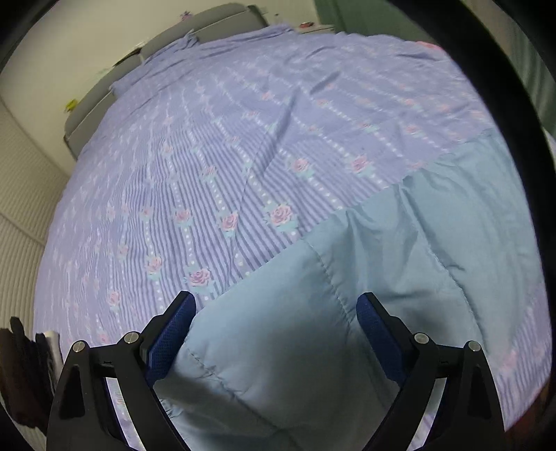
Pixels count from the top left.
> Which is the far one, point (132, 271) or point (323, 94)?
Point (323, 94) lies farther out.
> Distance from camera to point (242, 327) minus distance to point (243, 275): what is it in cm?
Around -8.8 centimeters, I think.
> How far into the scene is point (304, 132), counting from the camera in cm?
It's 23.1 centimeters away.
